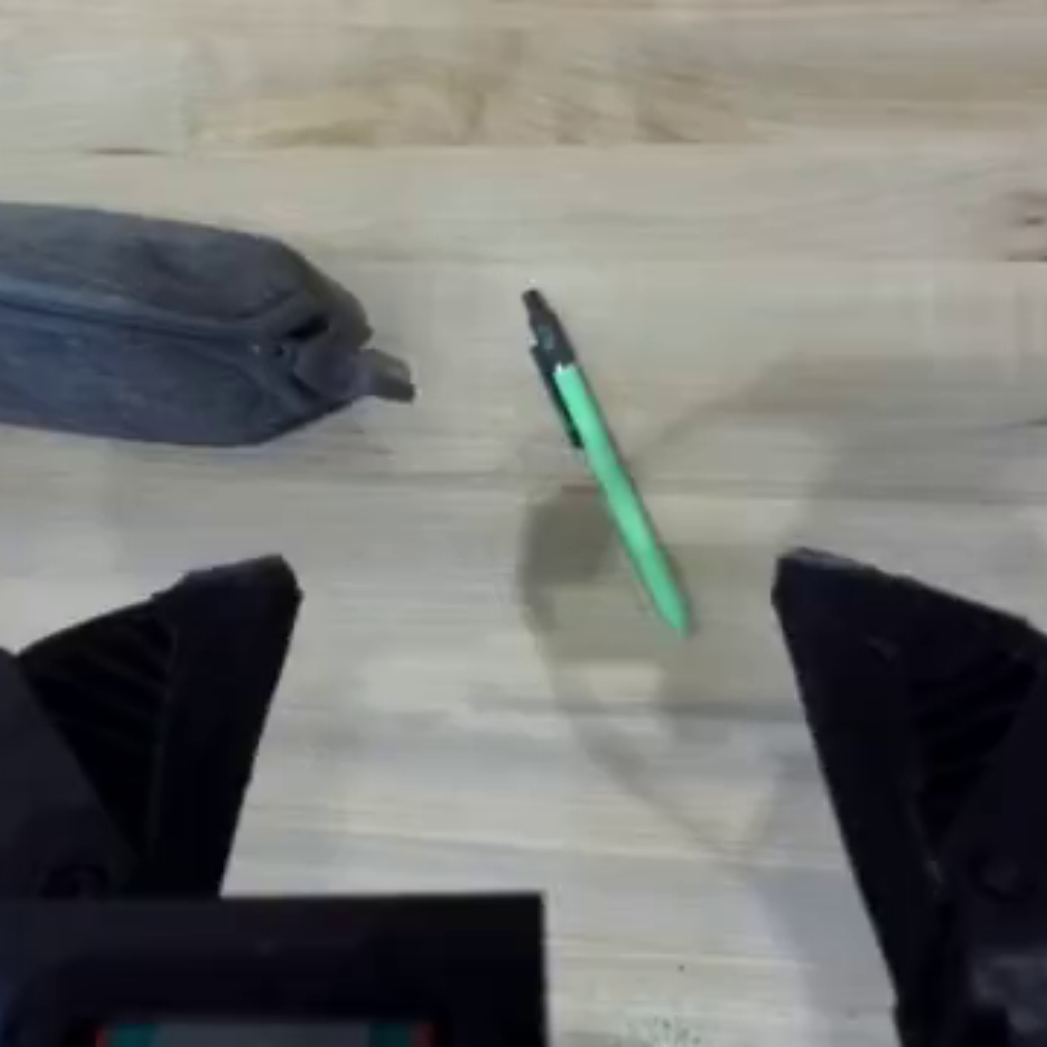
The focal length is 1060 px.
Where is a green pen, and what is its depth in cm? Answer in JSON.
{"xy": [556, 362], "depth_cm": 41.3}
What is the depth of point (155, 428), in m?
0.410
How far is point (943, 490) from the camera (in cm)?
40.3
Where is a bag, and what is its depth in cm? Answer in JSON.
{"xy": [53, 318], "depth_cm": 36.3}
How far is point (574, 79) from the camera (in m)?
0.416
